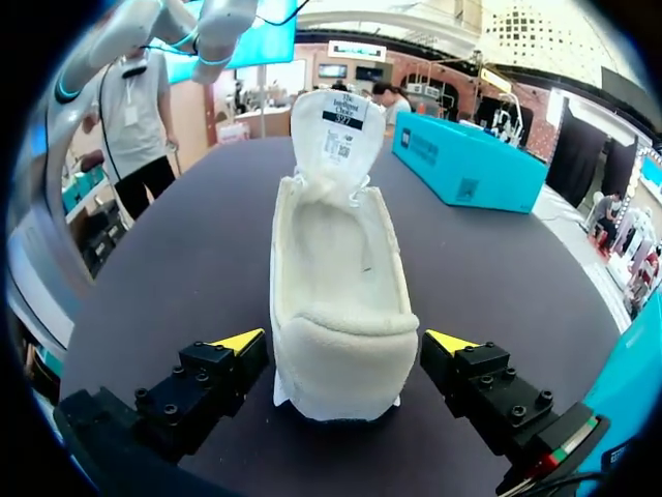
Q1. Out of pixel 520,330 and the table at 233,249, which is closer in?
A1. pixel 520,330

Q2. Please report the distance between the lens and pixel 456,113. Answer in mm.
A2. 4516 mm

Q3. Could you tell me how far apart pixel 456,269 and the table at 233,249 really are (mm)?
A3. 283 mm

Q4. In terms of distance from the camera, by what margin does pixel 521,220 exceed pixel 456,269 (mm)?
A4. 130 mm

